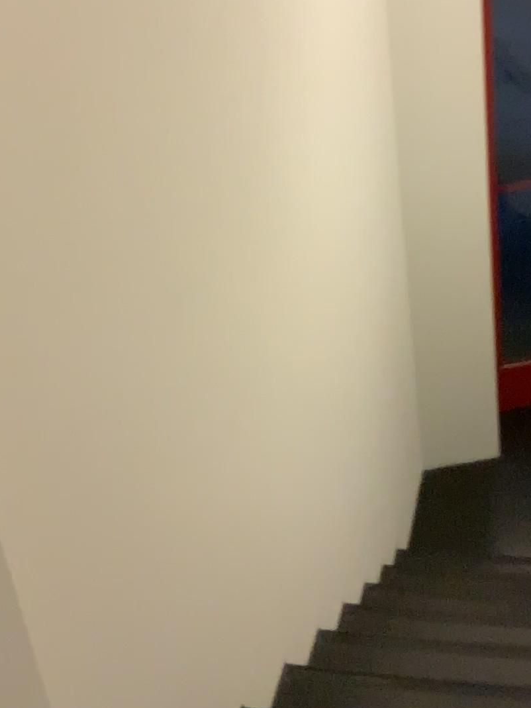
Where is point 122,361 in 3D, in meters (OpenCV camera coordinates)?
(-0.21, 0.01, 1.57)

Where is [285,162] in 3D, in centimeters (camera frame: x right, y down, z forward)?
(5, -44, 243)

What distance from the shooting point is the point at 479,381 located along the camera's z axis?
14.7 feet

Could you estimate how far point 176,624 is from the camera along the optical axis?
181 cm

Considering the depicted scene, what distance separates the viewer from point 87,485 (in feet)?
4.84

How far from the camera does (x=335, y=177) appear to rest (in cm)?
298

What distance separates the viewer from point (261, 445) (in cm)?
231

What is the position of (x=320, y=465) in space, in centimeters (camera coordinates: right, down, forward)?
(15, 30, 288)

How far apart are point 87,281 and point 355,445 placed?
1.91 metres

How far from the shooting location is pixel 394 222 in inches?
154

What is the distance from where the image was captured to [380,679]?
94.0 inches

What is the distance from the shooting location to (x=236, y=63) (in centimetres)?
204

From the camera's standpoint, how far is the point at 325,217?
9.37ft
